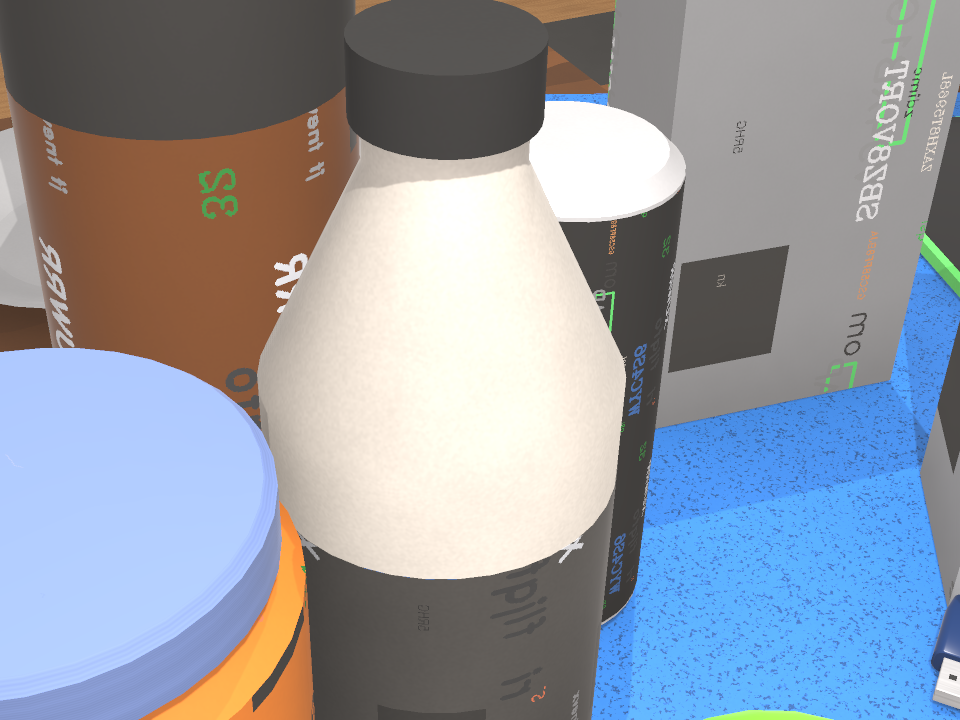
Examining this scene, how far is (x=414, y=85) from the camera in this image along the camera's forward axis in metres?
0.201

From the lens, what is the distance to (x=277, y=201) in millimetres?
304

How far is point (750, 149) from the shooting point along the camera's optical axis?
0.408m

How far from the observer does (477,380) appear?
0.718 feet

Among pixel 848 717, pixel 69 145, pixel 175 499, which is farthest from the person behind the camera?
pixel 848 717

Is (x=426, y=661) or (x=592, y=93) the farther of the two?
(x=592, y=93)

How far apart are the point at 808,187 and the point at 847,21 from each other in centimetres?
5.1

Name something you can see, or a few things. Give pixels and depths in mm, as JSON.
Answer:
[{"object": "bottle", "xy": [446, 391], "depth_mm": 218}]

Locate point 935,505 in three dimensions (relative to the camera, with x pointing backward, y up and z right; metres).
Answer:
(-0.419, -0.042, 0.132)

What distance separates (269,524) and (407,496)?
2.3 centimetres

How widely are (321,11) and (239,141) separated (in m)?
0.031

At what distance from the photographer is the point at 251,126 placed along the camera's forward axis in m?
0.291

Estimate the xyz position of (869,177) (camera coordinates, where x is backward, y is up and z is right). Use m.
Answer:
(-0.429, 0.054, 0.116)

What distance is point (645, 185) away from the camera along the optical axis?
1.022 ft

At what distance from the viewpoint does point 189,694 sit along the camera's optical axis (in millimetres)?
201

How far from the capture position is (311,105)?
299mm

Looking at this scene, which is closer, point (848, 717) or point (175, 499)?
point (175, 499)
